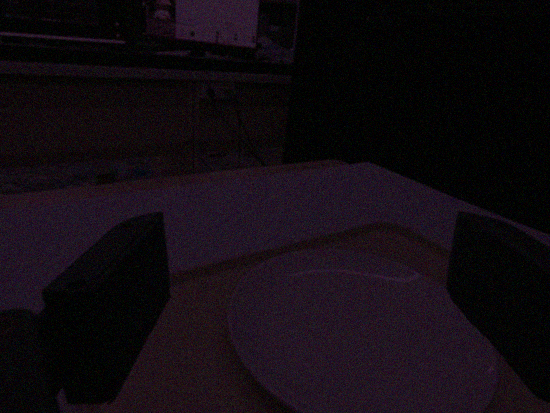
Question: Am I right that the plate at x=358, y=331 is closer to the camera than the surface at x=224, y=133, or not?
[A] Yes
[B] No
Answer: A

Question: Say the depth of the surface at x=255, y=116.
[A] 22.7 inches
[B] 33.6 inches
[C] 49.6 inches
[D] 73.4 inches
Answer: D

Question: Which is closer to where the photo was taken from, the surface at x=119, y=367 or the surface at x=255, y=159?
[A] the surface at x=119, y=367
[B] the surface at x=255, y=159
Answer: A

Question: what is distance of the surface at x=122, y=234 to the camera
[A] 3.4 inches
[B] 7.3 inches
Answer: A

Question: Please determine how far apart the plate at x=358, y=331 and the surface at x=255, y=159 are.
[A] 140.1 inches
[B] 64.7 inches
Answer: B

